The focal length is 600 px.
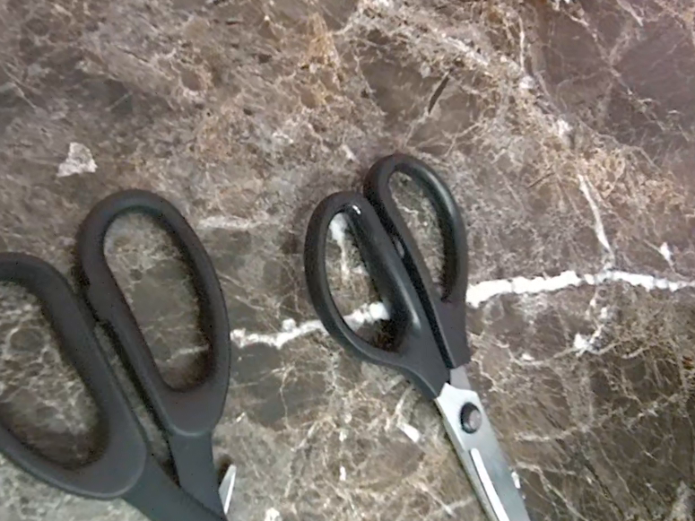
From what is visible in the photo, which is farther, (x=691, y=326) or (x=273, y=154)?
(x=691, y=326)

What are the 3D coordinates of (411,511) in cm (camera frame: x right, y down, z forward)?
(2.0, 8.1, 20.8)

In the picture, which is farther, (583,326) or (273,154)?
(583,326)

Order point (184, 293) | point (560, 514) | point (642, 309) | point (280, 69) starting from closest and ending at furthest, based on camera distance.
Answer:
point (184, 293) < point (280, 69) < point (560, 514) < point (642, 309)

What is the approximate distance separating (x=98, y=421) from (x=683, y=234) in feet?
0.903

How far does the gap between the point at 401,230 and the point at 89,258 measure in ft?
0.330

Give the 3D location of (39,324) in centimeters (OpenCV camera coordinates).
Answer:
(-8.0, 1.6, 14.6)

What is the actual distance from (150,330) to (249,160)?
0.188 feet

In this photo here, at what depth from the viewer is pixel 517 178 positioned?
249mm

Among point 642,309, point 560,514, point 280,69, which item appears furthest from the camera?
point 642,309

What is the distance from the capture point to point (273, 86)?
0.626 ft

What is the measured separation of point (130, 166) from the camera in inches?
6.41

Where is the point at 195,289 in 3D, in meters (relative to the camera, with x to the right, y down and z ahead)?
(-0.045, 0.008, 0.171)

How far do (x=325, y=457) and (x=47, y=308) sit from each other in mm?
96

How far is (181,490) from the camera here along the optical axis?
0.511 ft

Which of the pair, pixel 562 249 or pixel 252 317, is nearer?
pixel 252 317

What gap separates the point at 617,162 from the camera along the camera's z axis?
28.4 centimetres

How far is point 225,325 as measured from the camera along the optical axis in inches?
6.63

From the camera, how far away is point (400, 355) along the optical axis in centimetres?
20.1

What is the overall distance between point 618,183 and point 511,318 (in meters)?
0.086

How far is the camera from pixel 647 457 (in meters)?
0.282

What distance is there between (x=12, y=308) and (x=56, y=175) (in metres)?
0.035

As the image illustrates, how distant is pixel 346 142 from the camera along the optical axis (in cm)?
20.5
